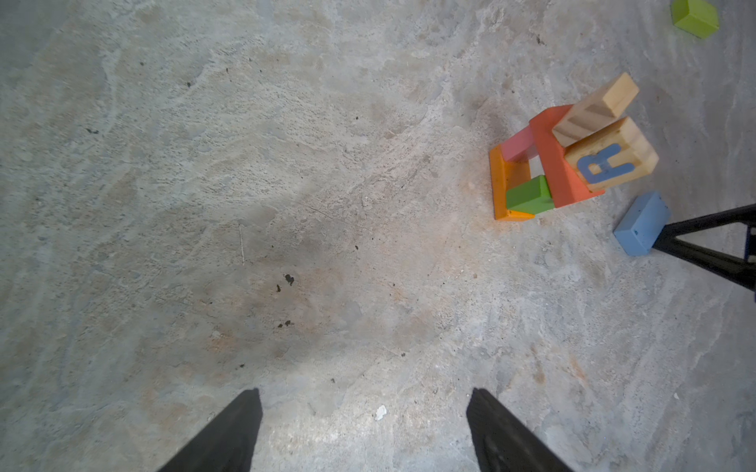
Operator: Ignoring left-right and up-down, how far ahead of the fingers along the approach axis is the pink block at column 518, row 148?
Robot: 15 centimeters.
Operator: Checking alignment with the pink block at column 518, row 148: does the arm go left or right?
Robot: Right.
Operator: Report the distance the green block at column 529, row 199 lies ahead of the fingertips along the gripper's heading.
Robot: 12 centimeters.
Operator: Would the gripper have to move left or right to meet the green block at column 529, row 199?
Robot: Right.
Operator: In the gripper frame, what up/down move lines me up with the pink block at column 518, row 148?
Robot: Up by 6 centimeters.
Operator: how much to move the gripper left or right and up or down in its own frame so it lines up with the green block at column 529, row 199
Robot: Right by 12 centimeters, then up by 3 centimeters.
